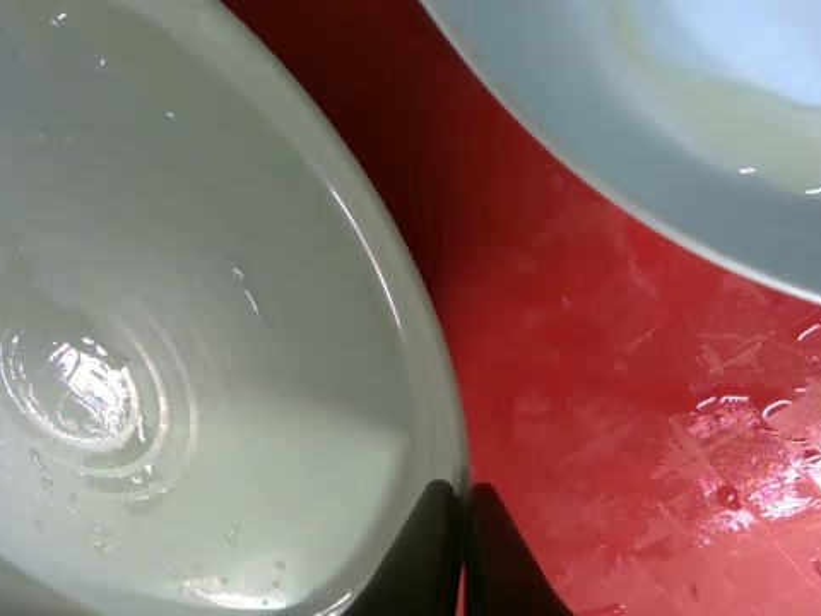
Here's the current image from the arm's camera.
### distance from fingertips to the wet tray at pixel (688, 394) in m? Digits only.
0.045

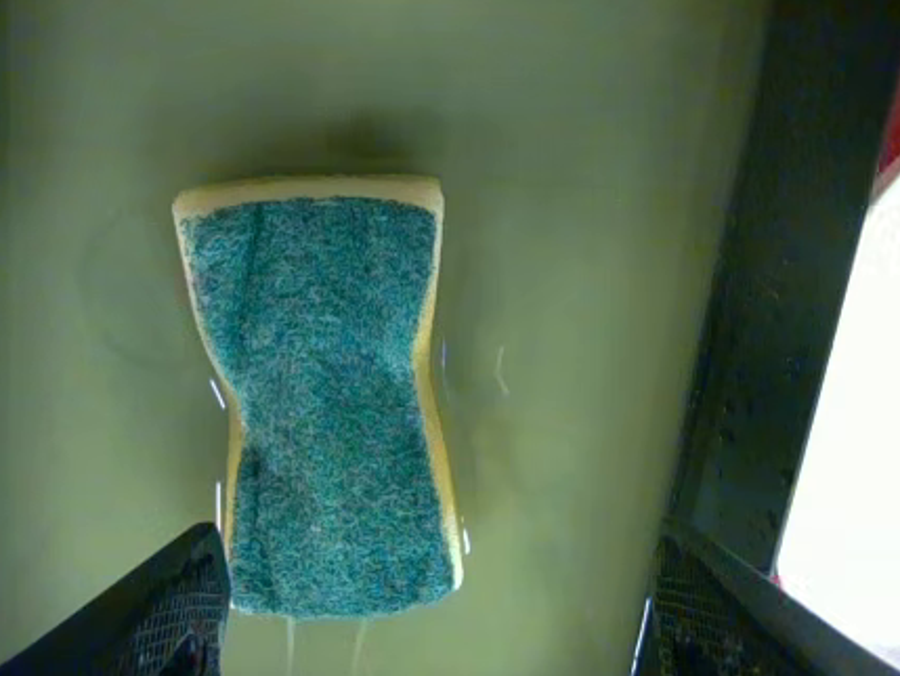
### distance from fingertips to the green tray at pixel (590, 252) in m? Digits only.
0.090

